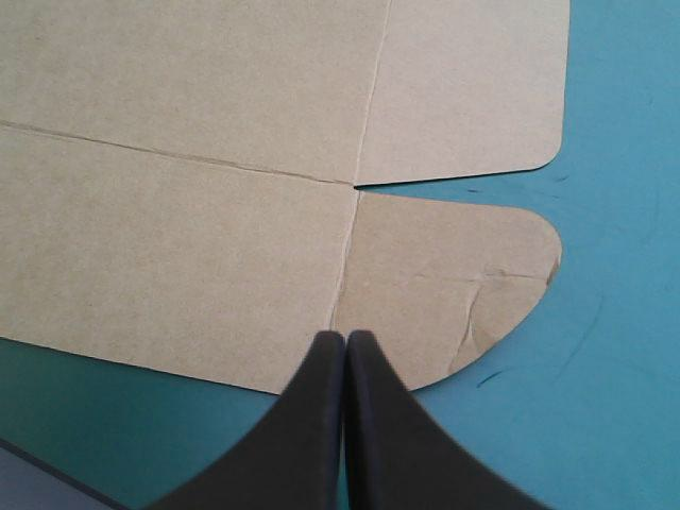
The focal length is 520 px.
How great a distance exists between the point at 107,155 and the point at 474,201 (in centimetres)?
17.7

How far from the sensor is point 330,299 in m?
0.228

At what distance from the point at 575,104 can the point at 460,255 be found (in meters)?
0.105

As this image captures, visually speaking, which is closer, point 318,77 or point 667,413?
point 667,413

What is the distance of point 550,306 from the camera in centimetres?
22.8

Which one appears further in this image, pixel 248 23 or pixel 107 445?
pixel 248 23

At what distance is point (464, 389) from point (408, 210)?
82 millimetres

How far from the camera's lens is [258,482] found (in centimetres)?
6.4

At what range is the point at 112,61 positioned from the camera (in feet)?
0.912

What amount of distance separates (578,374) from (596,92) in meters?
0.145

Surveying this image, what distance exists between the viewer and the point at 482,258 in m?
0.235

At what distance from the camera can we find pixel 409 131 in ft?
0.860

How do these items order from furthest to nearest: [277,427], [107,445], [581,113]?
[581,113]
[107,445]
[277,427]

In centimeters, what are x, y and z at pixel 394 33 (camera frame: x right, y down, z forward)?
(3.0, -10.7, 28.7)

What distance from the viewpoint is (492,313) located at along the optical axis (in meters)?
0.226

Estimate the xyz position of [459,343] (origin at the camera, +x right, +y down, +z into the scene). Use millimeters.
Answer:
(51, 48, 221)

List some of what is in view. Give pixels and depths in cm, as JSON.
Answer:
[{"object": "box", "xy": [214, 244], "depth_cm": 23.8}]

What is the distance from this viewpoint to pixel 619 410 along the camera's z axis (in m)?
0.212
